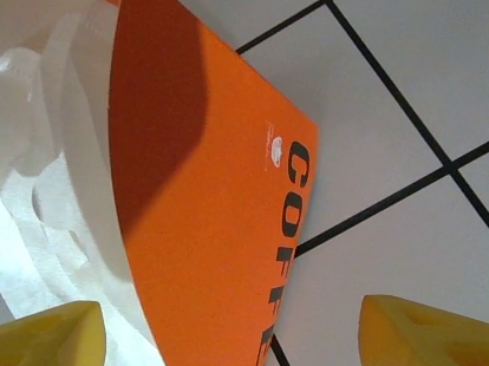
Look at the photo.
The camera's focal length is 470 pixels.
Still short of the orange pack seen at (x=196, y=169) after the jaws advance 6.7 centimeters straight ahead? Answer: no
